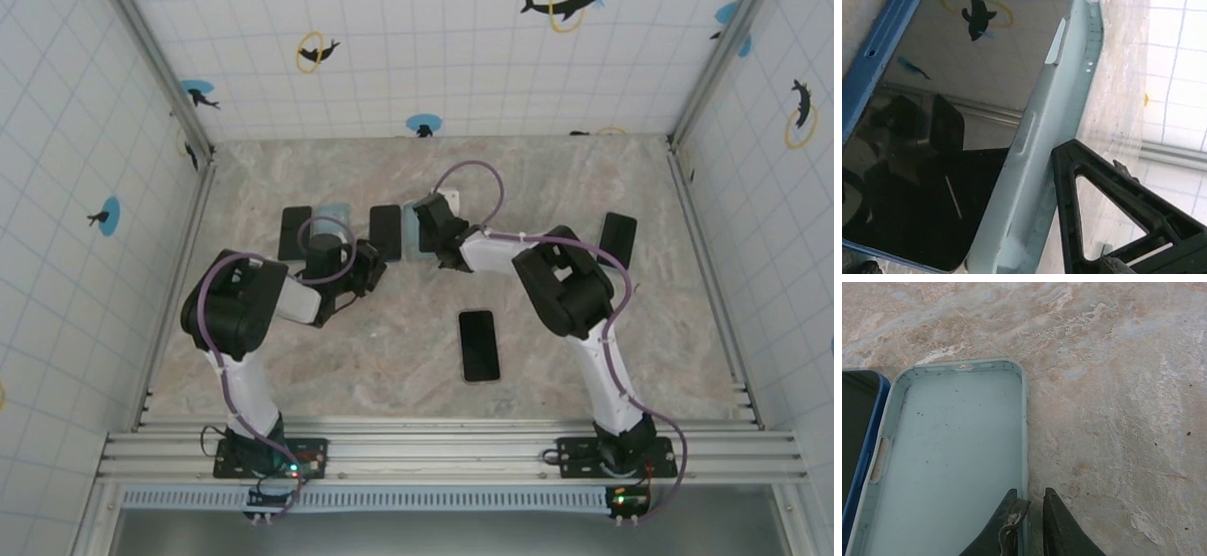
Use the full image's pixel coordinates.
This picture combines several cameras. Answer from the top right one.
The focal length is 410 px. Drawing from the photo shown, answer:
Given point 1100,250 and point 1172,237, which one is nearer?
point 1172,237

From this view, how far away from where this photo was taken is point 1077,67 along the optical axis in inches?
9.03

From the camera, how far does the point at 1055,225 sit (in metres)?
0.263

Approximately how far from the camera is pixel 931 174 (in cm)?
9.9

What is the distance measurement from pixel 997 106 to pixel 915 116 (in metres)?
0.041

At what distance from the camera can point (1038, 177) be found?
0.663 ft

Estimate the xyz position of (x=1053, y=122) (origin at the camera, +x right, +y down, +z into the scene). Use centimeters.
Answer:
(1.4, -0.7, 20.8)

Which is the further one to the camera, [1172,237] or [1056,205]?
[1056,205]

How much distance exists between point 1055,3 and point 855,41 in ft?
0.294

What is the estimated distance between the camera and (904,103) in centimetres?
8.4

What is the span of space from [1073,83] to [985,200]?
4.54 inches

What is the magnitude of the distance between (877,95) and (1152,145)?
0.815 meters

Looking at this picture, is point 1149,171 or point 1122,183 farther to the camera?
point 1149,171

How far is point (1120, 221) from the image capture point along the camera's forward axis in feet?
2.271

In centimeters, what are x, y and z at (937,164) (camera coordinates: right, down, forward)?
(-2.2, 0.7, 10.1)

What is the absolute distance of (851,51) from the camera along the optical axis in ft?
0.248

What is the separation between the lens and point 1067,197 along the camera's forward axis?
20.2 centimetres
